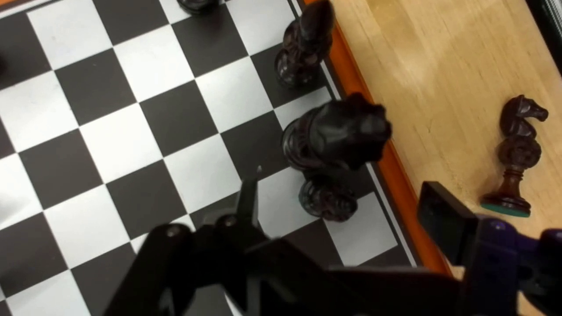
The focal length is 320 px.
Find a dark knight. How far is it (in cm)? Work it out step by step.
Location: (520, 149)
Edge pixels: (503, 213), (531, 98)
Span in pixels = √((531 - 503)² + (213 - 98)²) = 118 px
Actual span ≈ 9.0 cm
Distance from the camera = focal length × actual span / span in pixels = 320 × 9.0 / 118 = 24.4 cm
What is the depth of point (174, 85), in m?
0.212
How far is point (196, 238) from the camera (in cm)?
11.1
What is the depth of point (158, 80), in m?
0.211
